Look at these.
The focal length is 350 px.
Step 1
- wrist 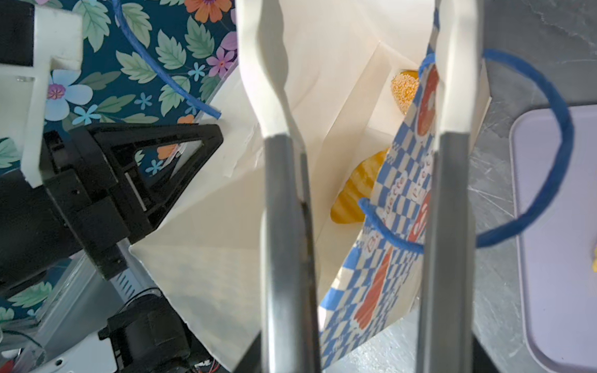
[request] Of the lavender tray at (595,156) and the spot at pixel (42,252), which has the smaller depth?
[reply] spot at pixel (42,252)
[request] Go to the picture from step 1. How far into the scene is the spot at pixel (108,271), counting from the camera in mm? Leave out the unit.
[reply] 242
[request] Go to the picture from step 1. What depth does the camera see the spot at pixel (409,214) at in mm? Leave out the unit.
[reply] 242
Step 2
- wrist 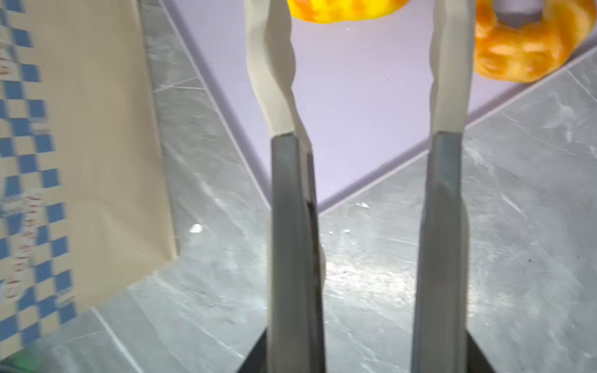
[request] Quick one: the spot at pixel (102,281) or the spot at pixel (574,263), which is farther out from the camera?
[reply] spot at pixel (102,281)
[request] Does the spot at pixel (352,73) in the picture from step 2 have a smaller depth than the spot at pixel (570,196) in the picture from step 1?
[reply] Yes
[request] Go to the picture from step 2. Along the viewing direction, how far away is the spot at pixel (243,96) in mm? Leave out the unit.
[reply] 331
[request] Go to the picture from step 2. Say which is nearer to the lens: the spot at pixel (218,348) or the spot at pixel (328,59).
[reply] spot at pixel (328,59)
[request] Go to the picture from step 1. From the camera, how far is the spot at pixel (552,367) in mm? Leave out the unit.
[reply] 349
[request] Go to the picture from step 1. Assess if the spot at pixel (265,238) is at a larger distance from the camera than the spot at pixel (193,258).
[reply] No
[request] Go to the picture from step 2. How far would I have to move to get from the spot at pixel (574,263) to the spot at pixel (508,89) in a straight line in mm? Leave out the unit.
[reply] 138
